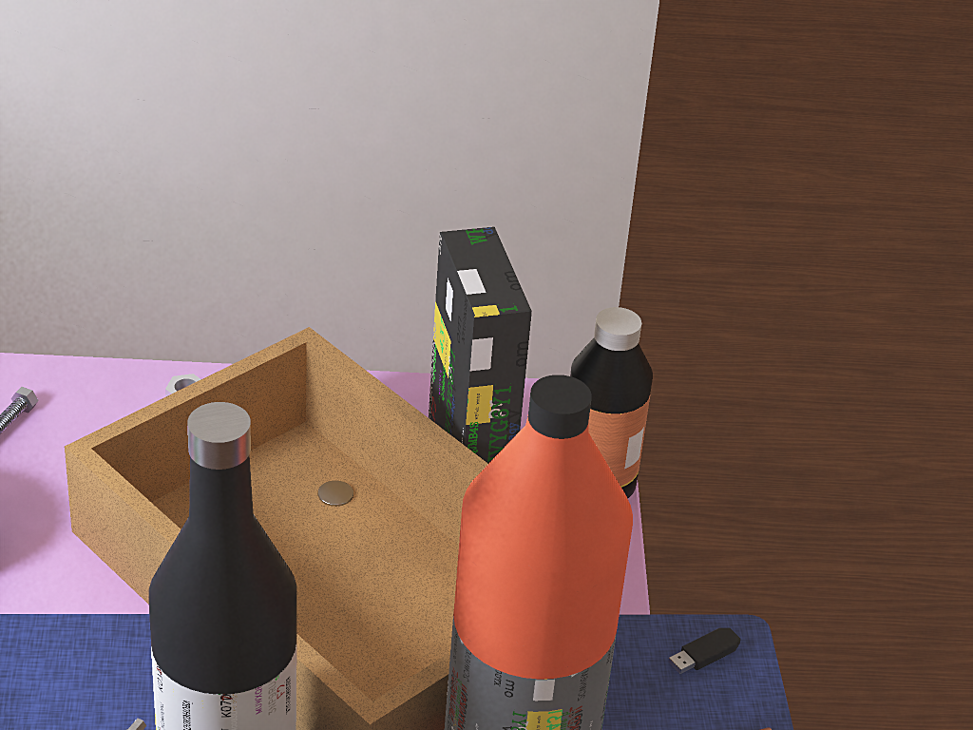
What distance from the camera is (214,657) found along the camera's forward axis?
3.311 ft

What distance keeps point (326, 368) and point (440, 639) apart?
0.215m

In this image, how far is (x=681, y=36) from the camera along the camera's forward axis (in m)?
3.415

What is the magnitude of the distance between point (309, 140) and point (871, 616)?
1100mm

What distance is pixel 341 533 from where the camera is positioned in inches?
52.58

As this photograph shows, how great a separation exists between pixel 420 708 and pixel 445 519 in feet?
0.691

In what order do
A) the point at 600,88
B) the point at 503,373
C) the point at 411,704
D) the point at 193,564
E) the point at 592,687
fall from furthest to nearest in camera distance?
the point at 600,88
the point at 503,373
the point at 411,704
the point at 592,687
the point at 193,564

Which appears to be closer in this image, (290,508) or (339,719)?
(339,719)

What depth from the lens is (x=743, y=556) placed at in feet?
7.979

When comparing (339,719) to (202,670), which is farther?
(339,719)

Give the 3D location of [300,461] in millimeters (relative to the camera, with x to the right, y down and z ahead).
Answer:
(-129, 67, 1389)

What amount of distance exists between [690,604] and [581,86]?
3.198 ft

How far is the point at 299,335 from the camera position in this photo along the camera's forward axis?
138.2 centimetres

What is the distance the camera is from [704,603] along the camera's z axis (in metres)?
2.366

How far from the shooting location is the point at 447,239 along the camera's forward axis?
51.86 inches

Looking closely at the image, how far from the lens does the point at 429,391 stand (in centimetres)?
140.9

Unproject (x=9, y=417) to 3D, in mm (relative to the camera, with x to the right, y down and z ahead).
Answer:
(-331, 37, 1393)
